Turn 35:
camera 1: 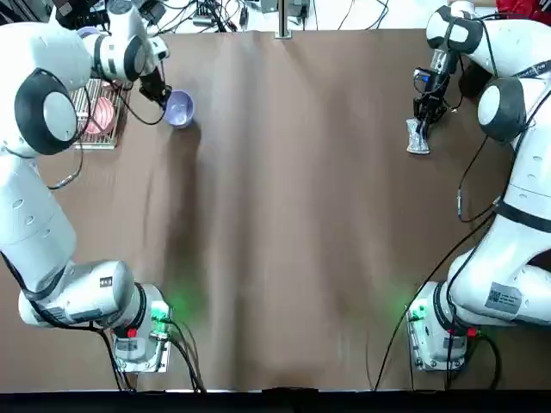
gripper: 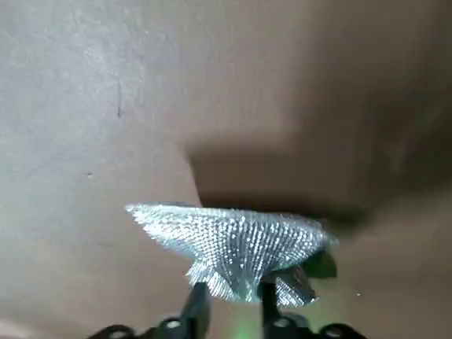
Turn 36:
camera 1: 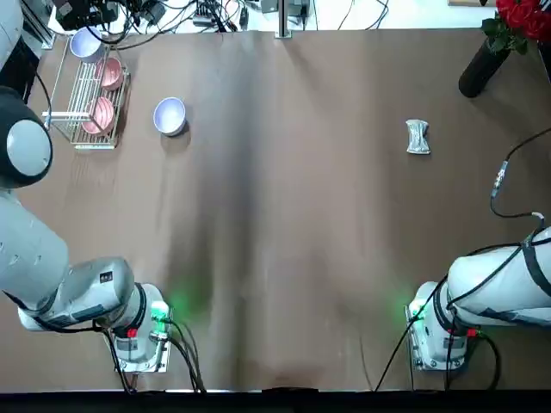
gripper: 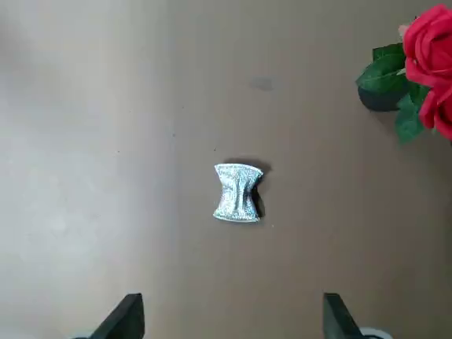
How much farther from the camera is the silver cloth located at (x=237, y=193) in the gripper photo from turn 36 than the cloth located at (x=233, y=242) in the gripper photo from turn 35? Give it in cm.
46.9 cm
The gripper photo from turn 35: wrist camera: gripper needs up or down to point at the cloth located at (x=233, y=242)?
up
